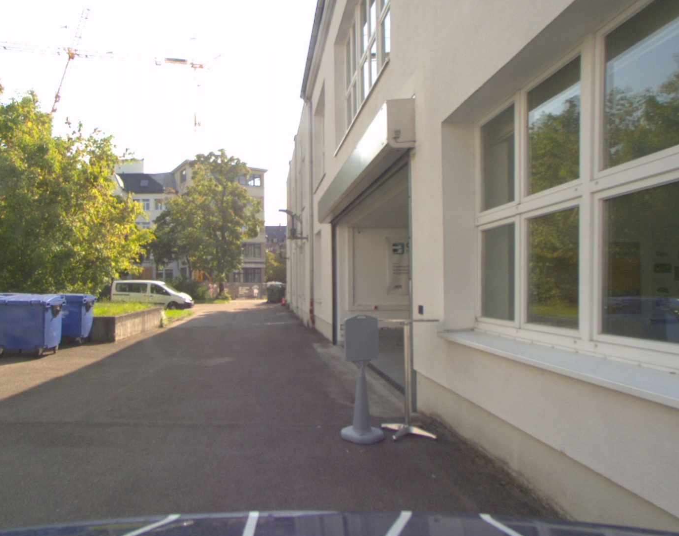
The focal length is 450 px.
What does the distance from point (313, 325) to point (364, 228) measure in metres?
5.78

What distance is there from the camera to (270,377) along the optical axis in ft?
27.1

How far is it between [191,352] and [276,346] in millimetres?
2392

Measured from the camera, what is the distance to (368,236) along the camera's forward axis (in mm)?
11986

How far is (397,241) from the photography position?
12.1m

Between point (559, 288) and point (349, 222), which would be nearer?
point (559, 288)

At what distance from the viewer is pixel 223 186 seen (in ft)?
140

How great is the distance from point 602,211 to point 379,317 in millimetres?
9029

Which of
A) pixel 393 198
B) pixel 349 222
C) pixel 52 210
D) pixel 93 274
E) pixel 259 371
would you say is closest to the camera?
pixel 393 198

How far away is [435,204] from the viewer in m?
4.89

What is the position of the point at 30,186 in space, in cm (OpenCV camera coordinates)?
(-980, -260, 1281)

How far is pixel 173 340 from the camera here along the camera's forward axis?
42.6ft

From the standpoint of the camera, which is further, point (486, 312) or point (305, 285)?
point (305, 285)

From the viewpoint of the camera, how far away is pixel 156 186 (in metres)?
71.7

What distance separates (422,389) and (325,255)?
26.4 ft

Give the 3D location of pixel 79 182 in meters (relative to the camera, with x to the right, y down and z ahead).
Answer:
(-9.24, -3.08, 14.63)

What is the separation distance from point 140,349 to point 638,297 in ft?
33.4

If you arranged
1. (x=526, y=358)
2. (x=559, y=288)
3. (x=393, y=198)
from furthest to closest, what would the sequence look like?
1. (x=393, y=198)
2. (x=559, y=288)
3. (x=526, y=358)

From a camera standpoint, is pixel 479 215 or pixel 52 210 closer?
pixel 479 215

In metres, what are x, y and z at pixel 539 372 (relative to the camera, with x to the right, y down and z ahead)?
(1.44, 0.79, 3.69)

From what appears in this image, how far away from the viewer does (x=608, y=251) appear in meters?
3.09

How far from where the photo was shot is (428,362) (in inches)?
201

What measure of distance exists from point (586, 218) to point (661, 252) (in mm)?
3441
